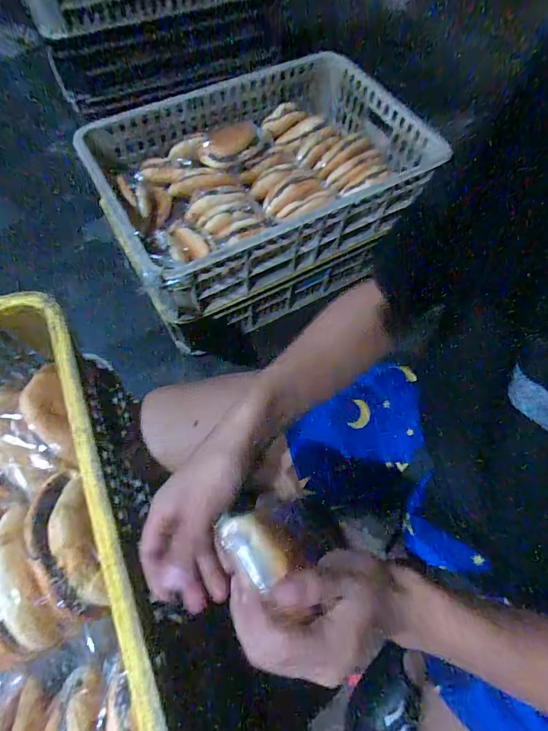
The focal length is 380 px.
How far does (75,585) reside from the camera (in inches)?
13.31

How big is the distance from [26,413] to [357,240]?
655mm

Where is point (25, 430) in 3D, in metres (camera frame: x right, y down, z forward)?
(-0.265, 0.069, 0.408)

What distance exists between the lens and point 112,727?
294 mm

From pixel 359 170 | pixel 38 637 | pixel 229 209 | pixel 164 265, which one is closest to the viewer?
pixel 38 637

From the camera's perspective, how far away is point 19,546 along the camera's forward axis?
341 mm

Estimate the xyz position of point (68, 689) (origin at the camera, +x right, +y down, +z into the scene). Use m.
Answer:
(-0.170, 0.269, 0.318)

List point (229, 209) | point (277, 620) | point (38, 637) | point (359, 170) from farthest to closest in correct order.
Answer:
point (359, 170) → point (229, 209) → point (38, 637) → point (277, 620)

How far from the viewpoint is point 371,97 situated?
835 mm

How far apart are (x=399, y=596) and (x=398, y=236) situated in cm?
77.1

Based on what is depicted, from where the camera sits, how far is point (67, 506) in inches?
14.48

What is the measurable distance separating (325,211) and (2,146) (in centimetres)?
48.8

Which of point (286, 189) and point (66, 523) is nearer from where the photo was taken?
point (66, 523)

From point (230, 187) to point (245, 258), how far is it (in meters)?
0.224

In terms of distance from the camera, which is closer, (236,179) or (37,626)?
(37,626)

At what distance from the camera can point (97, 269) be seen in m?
0.691

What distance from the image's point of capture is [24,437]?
407 mm

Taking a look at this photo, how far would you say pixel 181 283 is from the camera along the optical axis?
1.967ft

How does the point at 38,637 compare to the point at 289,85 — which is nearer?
the point at 38,637

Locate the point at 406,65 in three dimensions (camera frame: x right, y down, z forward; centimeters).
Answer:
(26.8, -60.7, 77.5)

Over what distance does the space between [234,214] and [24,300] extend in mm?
437

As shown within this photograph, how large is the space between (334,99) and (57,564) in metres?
1.090

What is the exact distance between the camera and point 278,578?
214 millimetres
